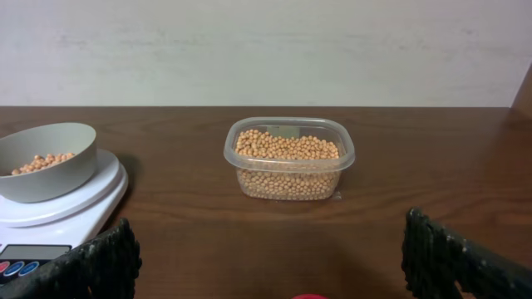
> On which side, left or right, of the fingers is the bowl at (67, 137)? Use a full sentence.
In this image, the bowl at (67, 137) sits on the gripper's left.
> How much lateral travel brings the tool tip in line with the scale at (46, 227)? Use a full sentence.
The lateral move that lines the hand up with the scale is 23.6 cm to the left.
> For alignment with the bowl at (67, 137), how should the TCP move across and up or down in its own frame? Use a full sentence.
In gripper coordinates, pointing the fingers straight at the bowl at (67, 137) calls for a shift of 26.6 cm to the left and 6.5 cm down.
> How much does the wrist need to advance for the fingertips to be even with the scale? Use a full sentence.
Along the gripper's pointing direction, the scale lies ahead of the fingertips by 15.4 cm.
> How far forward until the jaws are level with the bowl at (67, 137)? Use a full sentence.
To be level with the bowl at (67, 137), the gripper must still advance 26.0 cm.
